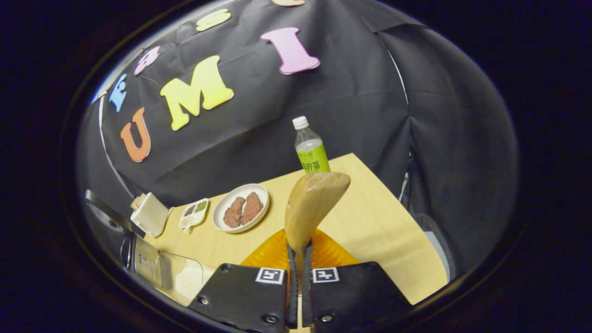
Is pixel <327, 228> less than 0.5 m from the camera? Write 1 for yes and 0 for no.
1
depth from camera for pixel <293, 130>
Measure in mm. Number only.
602
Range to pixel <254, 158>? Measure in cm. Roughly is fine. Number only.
64
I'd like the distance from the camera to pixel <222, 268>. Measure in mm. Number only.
60
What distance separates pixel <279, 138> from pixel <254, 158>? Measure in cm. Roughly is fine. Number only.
15
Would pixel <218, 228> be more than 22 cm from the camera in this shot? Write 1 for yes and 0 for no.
1
